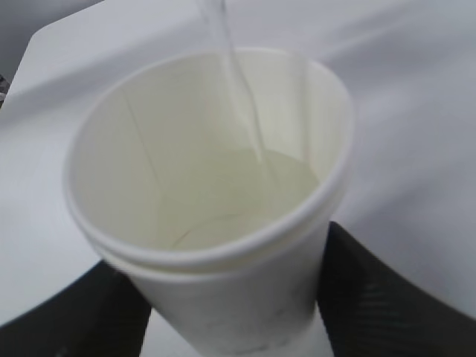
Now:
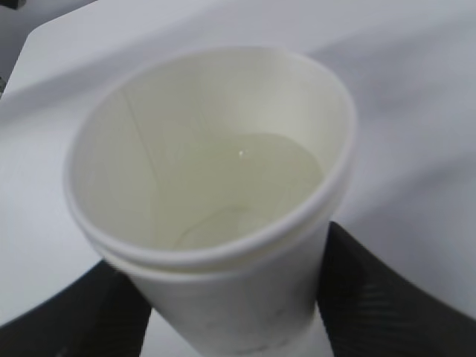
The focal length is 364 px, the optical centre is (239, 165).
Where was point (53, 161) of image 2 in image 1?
[55, 163]
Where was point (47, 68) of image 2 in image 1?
[48, 71]
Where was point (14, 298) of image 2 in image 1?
[16, 299]
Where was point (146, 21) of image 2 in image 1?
[148, 24]
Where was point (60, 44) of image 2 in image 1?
[62, 46]
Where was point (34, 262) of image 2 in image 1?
[36, 263]
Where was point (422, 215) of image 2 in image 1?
[421, 216]
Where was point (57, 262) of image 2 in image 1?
[59, 262]
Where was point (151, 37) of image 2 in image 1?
[152, 40]
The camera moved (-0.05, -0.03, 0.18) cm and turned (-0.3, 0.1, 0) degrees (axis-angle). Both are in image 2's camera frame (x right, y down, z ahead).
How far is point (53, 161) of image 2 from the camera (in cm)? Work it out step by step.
In image 1: (55, 163)
Lens distortion: small
With the camera's turn undone = (55, 163) rotated by (0.3, -0.1, 0) degrees = (54, 161)
Shift in x = 54 - 53 = 1 px, too small to triangulate
Depth ~ 32.5 cm
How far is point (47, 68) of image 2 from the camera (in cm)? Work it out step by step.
In image 1: (48, 71)
Lens distortion: small
With the camera's turn undone = (48, 71) rotated by (0.3, -0.1, 0) degrees = (47, 69)
Shift in y = 69 - 68 = 1 px, too small to triangulate
Depth ~ 48.6 cm
